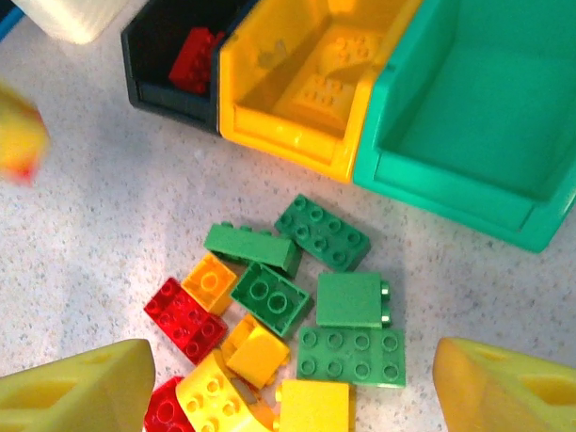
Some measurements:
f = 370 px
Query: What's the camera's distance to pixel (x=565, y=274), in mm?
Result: 222 millimeters
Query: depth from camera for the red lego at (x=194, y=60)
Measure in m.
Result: 0.357 meters
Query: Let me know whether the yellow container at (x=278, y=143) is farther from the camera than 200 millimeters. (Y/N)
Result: Y
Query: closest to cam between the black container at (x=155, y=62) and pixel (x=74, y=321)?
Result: pixel (x=74, y=321)
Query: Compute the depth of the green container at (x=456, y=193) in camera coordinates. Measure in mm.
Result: 220 millimeters
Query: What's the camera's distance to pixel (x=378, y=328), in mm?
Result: 216 millimeters
